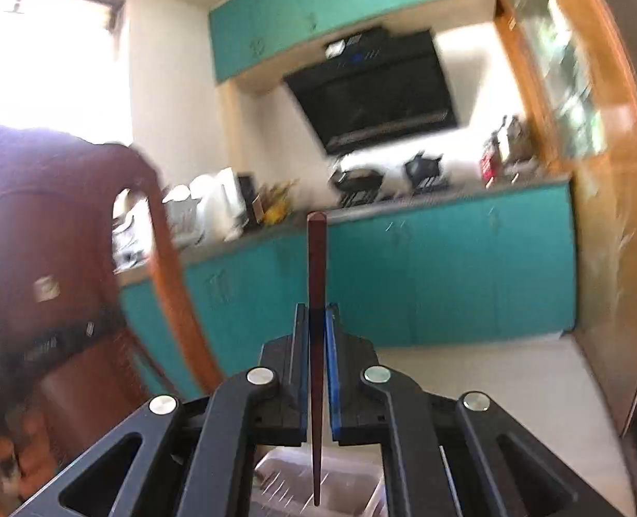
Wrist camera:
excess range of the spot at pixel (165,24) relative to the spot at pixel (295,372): 4.3 feet.
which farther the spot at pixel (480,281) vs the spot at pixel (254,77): The spot at pixel (254,77).
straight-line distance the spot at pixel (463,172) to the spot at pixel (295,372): 6.2 feet.
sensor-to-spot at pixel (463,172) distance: 5.5 feet.
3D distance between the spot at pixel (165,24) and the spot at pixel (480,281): 7.4 feet.
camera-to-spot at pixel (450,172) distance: 5.6 feet.
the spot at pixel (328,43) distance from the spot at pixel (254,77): 1.8 feet.
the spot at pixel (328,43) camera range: 5.1 feet.
